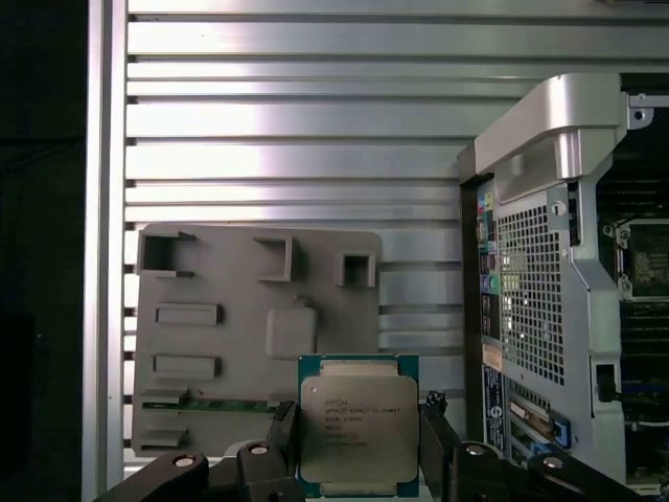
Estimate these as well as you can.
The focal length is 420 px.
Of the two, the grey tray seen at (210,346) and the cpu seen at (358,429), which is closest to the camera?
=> cpu
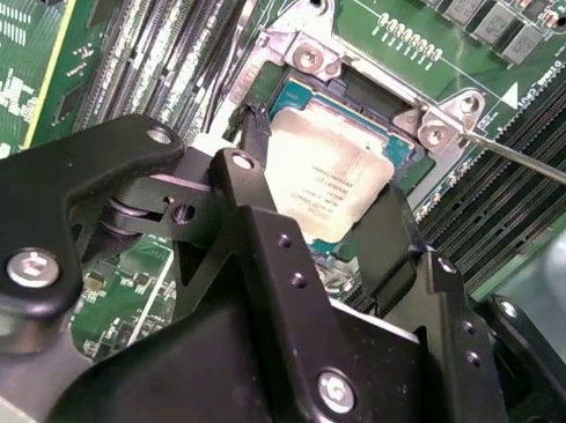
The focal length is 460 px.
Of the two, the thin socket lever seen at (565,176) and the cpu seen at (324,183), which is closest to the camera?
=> thin socket lever
